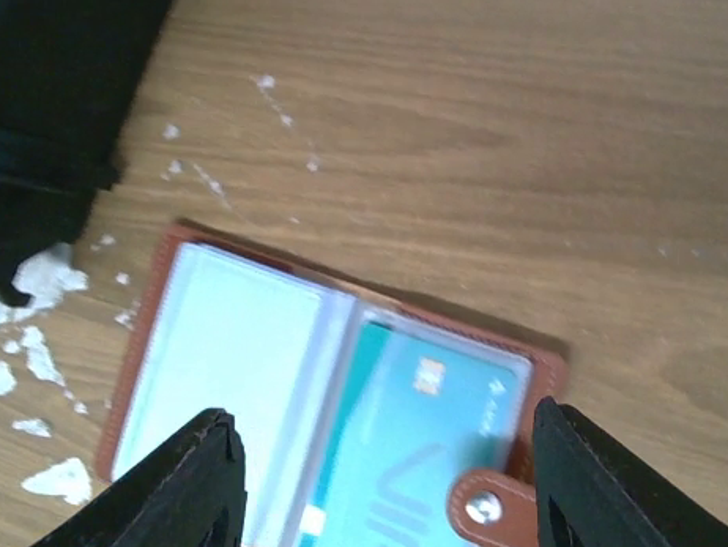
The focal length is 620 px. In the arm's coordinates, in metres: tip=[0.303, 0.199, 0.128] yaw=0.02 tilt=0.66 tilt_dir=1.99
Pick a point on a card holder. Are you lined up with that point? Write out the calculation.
Card holder: pixel (454, 360)
Going straight down, the gripper lands at: (485, 376)
Error right in the image: about -0.011 m
Error up in the image: about 0.005 m
Image right, in the arm's axes = (cos(yaw), sin(yaw)) = (cos(0.02), sin(0.02)) = (1.000, 0.020)
Image up, in the arm's axes = (-sin(yaw), cos(yaw)) = (-0.020, 1.000)
Move = error right * image right + error up * image up = -0.011 * (1.000, 0.020) + 0.005 * (-0.020, 1.000) = (-0.011, 0.005) m
New position = tip + move = (0.303, 0.199) + (-0.011, 0.005) = (0.292, 0.204) m
Distance to move = sqrt((-0.011)^2 + 0.005^2) = 0.012 m
Lined up (within 0.02 m)? 0.012 < 0.02, so yes
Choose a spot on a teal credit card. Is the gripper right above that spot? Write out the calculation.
Teal credit card: pixel (430, 409)
Going straight down, the gripper lands at: (485, 376)
Error right in the image: about -0.019 m
Error up in the image: about -0.011 m
Image right, in the arm's axes = (cos(yaw), sin(yaw)) = (cos(0.02), sin(0.02)) = (1.000, 0.020)
Image up, in the arm's axes = (-sin(yaw), cos(yaw)) = (-0.020, 1.000)
Move = error right * image right + error up * image up = -0.019 * (1.000, 0.020) + (-0.011) * (-0.020, 1.000) = (-0.019, -0.011) m
New position = tip + move = (0.303, 0.199) + (-0.019, -0.011) = (0.284, 0.188) m
Distance to move = sqrt((-0.019)^2 + (-0.011)^2) = 0.022 m
Lined up (within 0.02 m)? 0.022 >= 0.02, so no
